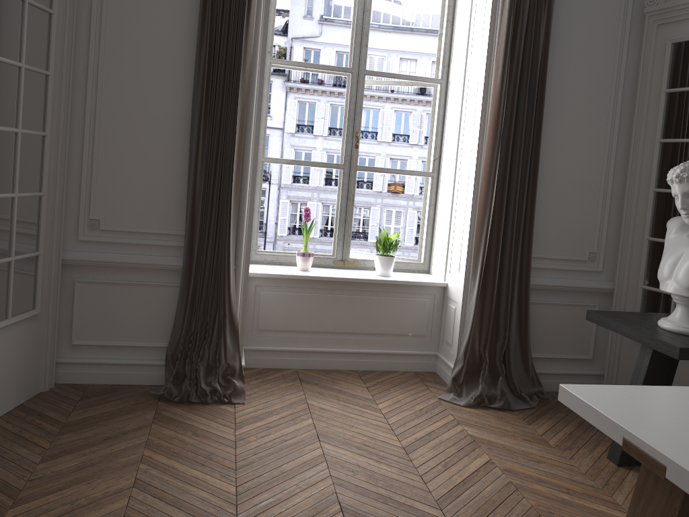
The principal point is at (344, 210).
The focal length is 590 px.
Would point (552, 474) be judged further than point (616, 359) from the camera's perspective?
No

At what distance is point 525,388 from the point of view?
406cm

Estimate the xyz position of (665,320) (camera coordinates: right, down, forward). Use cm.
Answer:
(173, 59, 321)

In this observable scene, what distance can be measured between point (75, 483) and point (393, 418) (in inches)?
69.4

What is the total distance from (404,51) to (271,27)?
3.40 metres

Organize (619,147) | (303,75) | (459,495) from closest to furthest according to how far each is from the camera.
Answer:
(459,495)
(619,147)
(303,75)

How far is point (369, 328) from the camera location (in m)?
4.39

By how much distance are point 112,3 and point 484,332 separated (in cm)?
316

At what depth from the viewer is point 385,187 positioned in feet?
24.8

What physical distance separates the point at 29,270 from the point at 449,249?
2776 millimetres

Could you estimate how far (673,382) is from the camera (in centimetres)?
385

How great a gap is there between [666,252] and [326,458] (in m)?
2.14

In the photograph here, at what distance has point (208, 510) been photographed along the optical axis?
2.45 metres

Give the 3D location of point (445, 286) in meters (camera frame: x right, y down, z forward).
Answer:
(0.75, 0.57, 4.42)

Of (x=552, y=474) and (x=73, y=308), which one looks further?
(x=73, y=308)

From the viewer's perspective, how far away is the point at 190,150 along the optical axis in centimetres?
367

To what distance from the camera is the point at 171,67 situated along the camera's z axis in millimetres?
3665

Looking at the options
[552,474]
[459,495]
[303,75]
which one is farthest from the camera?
[303,75]

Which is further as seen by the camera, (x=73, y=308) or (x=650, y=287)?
(x=650, y=287)

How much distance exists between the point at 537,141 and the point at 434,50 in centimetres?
379

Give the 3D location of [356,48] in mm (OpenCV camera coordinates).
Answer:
(95, -1234, 4529)

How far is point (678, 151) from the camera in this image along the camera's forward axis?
390 cm

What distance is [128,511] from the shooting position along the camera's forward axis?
7.85 feet
